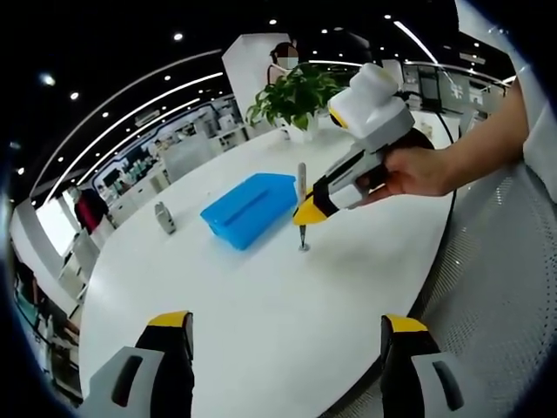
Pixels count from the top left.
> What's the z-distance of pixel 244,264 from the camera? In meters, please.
Approximately 0.276 m
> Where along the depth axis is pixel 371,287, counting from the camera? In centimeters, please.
Approximately 19.1 cm
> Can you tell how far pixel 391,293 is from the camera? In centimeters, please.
Approximately 17.6 cm
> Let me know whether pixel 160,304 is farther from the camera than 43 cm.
No
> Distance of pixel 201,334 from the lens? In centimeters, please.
Approximately 19.4 cm
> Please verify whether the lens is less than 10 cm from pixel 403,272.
No
